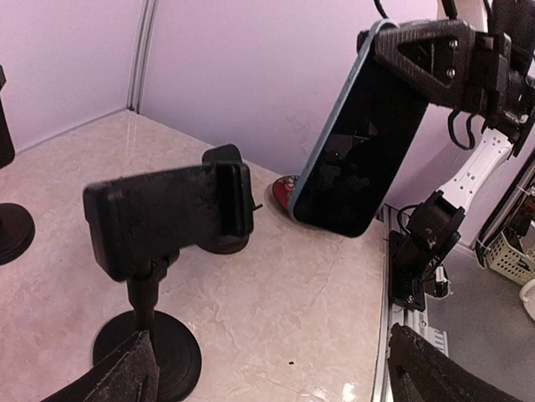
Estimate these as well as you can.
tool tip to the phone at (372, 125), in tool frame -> Right by 6.5 cm, up by 5.3 cm and forward by 11.4 cm
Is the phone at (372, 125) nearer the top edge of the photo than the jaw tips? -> Yes
